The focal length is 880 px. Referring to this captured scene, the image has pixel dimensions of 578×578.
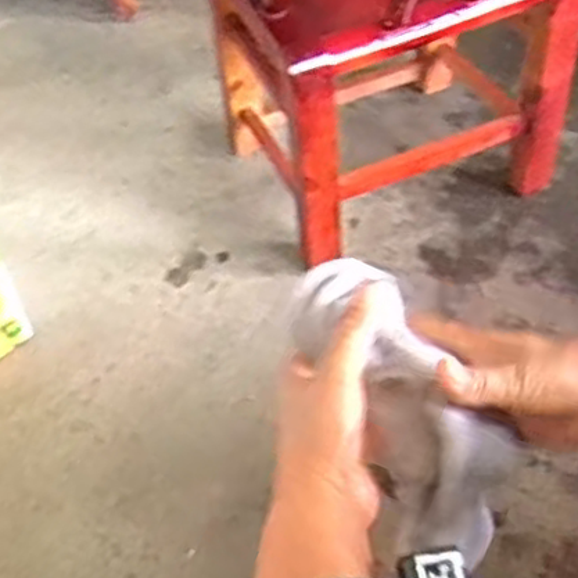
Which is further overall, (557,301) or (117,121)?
(117,121)

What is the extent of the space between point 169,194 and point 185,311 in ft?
0.653

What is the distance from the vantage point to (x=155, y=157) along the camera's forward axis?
1.302 m

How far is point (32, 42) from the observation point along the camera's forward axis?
158.2 centimetres

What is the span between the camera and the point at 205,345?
1.123 meters

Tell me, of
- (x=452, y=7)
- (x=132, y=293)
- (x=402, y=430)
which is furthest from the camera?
(x=132, y=293)

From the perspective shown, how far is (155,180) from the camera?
128.0 cm

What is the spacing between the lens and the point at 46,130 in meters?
1.393

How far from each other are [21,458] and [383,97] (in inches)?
29.50

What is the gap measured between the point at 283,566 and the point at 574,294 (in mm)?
809

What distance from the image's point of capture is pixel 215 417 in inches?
41.69

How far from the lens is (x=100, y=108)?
144.3 centimetres

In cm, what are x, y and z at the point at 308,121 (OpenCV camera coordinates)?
(2.1, -18.7, 96.0)

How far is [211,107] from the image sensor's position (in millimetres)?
1400

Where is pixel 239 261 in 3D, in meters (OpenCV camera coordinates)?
(-0.069, -0.039, 1.207)

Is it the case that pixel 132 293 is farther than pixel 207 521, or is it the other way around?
pixel 132 293

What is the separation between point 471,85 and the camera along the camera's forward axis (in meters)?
1.334

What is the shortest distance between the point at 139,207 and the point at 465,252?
0.466m

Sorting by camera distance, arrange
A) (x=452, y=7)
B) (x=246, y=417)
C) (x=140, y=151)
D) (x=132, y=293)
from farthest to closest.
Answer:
1. (x=140, y=151)
2. (x=132, y=293)
3. (x=246, y=417)
4. (x=452, y=7)

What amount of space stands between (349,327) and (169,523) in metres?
0.600

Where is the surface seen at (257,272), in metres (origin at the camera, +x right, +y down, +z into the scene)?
(-0.044, -0.024, 1.195)

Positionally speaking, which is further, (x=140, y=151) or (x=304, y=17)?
(x=140, y=151)

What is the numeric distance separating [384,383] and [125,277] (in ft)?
2.500
